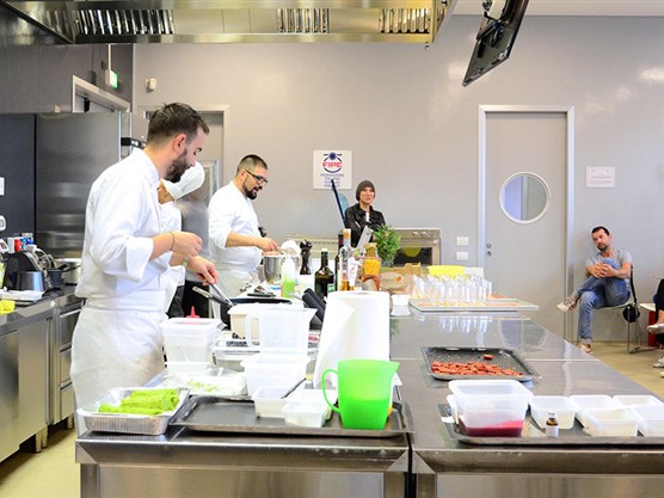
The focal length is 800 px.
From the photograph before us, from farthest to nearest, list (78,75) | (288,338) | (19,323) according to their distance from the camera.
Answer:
(78,75)
(19,323)
(288,338)

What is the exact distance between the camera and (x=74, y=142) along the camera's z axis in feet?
18.8

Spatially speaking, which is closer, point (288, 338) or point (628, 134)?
point (288, 338)

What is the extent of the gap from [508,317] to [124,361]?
1.88 meters

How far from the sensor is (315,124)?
8.55 meters

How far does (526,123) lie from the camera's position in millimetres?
8721

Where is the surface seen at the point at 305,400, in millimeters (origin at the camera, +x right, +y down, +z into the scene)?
(-61, 342, 1797)

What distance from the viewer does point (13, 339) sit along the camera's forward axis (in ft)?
12.8

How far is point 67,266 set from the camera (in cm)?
527

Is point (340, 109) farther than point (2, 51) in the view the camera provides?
Yes

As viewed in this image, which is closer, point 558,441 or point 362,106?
point 558,441

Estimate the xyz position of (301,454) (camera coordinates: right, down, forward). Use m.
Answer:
(-0.06, 0.42, 1.62)

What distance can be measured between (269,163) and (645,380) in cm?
427

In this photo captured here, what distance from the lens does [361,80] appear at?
856 centimetres

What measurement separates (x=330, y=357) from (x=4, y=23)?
4.10 meters

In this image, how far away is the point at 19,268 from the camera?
448 centimetres

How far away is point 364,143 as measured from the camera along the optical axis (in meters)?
8.58

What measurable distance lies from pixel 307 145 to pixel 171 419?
7.02m

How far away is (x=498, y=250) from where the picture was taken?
8.80 meters

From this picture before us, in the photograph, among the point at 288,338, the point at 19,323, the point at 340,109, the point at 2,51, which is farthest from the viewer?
the point at 340,109

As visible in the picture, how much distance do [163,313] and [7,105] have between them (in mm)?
2895

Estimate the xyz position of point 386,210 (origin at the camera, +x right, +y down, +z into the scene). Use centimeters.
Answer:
(58, -41, 860)

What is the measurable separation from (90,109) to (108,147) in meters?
1.73
